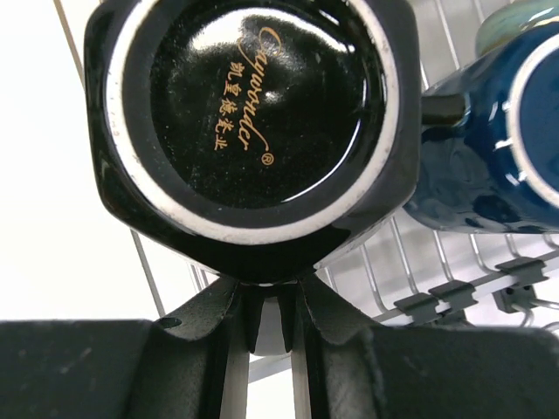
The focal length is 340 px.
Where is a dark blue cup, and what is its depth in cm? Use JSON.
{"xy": [490, 172], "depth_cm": 12.8}
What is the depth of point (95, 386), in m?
0.030
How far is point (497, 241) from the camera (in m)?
0.215
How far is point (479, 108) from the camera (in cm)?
12.6
